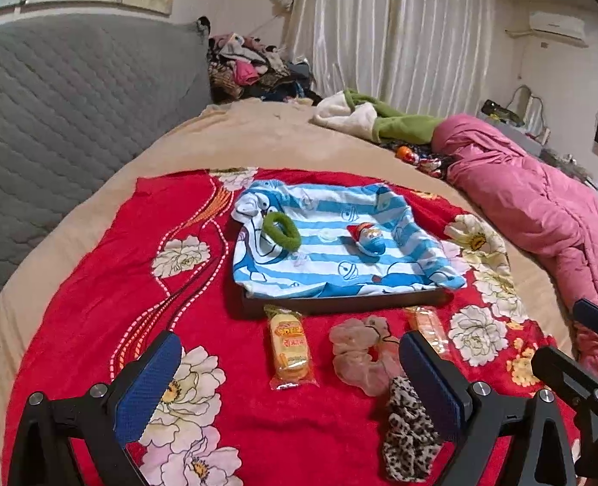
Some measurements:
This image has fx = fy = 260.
Question: If you measured from the camera, would the red blanket at 126,297 or the pink scrunchie at 361,359 be closer? Reply in plain English.
Answer: Looking at the red blanket at 126,297 and the pink scrunchie at 361,359, what sits nearer the lens is the pink scrunchie.

Question: If you measured from the camera, would the dark tray at 340,304 or the blue striped cloth at 331,259 be closer? Reply in plain English.
Answer: Looking at the dark tray at 340,304 and the blue striped cloth at 331,259, what sits nearer the lens is the dark tray.

Question: If you measured from the camera, would the blue-red egg toy at 368,240 or the leopard scrunchie at 408,430 be closer? Reply in plain English.
Answer: Looking at the blue-red egg toy at 368,240 and the leopard scrunchie at 408,430, what sits nearer the lens is the leopard scrunchie.

Question: If you measured from the camera, would point 434,277 or point 429,426 be closer? Reply in plain English.
Answer: Looking at point 434,277 and point 429,426, what sits nearer the lens is point 429,426.

Question: If you measured from the camera, would point 201,119 or point 262,323 be closer? Reply in plain English.
Answer: Looking at point 201,119 and point 262,323, what sits nearer the lens is point 262,323.

